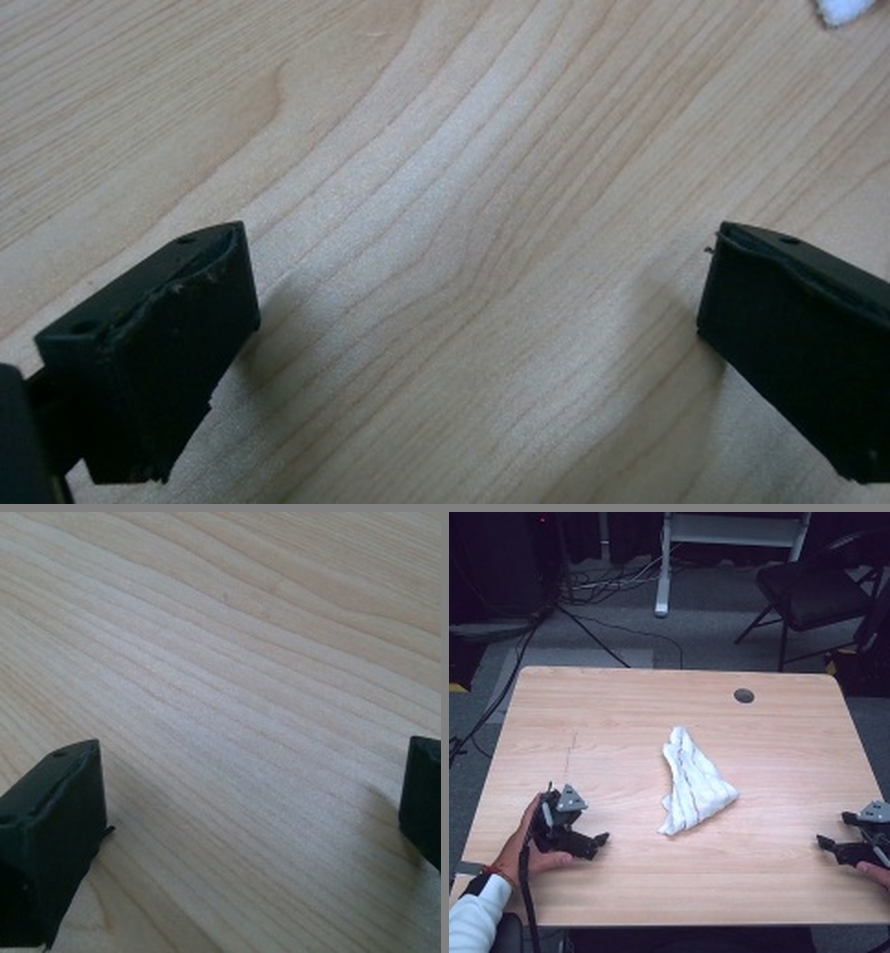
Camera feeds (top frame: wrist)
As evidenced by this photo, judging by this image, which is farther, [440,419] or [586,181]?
[586,181]

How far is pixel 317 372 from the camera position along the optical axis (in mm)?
90

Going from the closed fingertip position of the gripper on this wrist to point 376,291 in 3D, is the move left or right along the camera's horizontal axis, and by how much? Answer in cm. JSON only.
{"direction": "left", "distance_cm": 2.4}

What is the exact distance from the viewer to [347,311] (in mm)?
95

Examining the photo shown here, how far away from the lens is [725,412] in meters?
0.09

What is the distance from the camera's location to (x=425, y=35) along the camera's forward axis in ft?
0.41

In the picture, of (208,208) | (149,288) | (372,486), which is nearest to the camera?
(149,288)

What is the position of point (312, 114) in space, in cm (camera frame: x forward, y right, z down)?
(11.5, -3.4, -3.5)

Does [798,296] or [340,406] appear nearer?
[798,296]

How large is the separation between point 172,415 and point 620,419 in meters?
0.08

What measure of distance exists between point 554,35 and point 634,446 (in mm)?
105

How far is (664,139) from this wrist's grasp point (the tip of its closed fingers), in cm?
5.3

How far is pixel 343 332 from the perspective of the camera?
0.09m

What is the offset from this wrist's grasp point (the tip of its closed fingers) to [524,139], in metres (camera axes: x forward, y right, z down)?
(0.000, 0.009, -0.030)

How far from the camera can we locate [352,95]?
0.12m

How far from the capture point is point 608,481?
8.3cm

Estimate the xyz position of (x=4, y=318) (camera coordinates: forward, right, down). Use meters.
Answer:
(0.095, -0.092, 0.014)

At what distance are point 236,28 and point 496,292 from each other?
10.3 centimetres

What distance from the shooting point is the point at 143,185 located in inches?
4.21

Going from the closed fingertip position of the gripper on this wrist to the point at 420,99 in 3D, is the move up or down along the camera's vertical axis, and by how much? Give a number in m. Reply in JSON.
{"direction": "up", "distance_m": 0.041}

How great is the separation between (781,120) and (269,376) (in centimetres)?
13.6

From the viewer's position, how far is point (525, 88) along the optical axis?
0.387 feet

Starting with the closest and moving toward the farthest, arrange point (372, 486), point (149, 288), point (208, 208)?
point (149, 288), point (372, 486), point (208, 208)

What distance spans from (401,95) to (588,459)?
0.09 metres

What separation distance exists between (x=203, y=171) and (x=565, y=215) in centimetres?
8.6

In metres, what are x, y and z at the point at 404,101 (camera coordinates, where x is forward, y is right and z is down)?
(0.116, -0.011, -0.039)

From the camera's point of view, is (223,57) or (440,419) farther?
(223,57)
